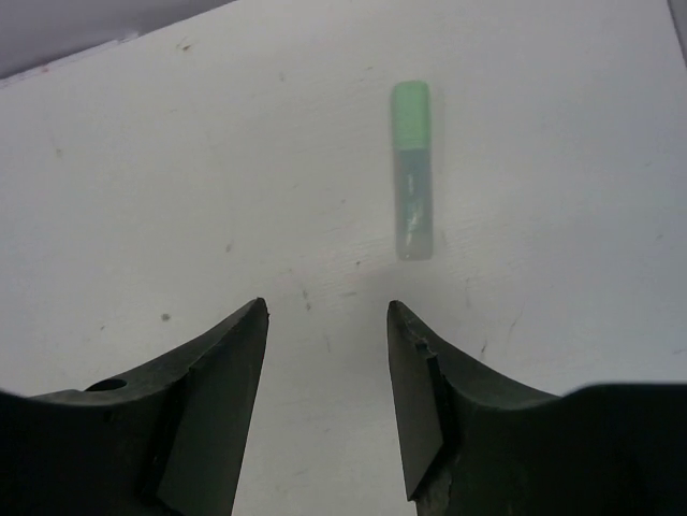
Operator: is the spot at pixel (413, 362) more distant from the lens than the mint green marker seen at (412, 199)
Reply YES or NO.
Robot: NO.
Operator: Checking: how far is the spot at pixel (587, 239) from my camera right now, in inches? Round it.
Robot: 11
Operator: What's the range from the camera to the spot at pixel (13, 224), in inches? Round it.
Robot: 13
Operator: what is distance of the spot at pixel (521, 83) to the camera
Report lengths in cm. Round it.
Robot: 28
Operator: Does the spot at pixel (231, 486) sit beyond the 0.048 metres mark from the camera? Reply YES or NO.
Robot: YES.
